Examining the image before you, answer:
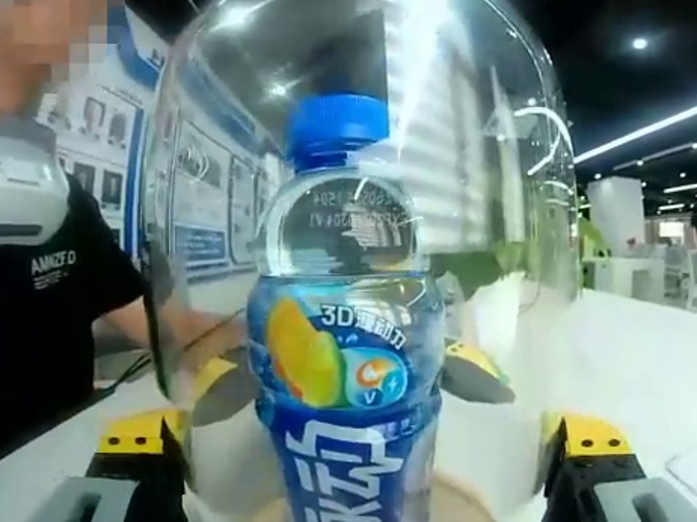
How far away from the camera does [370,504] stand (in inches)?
3.30

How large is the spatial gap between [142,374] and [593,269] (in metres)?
4.34

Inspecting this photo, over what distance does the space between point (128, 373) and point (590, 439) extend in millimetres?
502

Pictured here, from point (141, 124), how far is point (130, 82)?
0.32 meters

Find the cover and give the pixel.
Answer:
(352,163)

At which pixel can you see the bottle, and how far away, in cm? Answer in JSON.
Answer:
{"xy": [349, 389], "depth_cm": 7.9}

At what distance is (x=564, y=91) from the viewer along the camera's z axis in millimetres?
2501

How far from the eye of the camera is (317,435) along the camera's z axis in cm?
8.2

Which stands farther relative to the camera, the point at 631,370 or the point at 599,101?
the point at 599,101

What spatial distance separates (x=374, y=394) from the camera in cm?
7.9

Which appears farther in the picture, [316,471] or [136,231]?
[136,231]

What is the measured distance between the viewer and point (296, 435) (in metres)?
0.08

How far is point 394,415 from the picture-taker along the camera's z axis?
0.08m

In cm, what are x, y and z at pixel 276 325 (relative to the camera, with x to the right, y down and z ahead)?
(-2.0, 1.8, 8.5)

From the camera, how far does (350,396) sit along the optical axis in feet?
0.26

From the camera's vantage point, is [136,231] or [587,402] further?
[136,231]

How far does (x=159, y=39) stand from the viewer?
164.0 centimetres

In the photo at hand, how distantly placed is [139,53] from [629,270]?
204.72 inches

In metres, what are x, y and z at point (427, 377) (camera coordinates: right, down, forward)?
(0.023, 0.035, 0.088)
